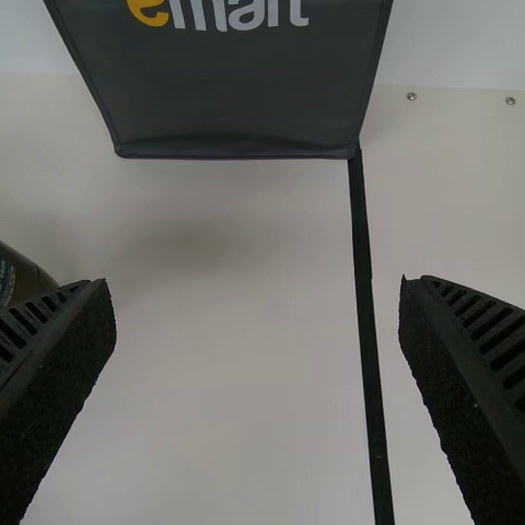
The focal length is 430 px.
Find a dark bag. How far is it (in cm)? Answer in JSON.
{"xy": [193, 79], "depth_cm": 41.5}
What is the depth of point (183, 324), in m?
0.44
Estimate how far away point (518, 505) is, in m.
0.06
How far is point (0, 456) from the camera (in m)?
0.07
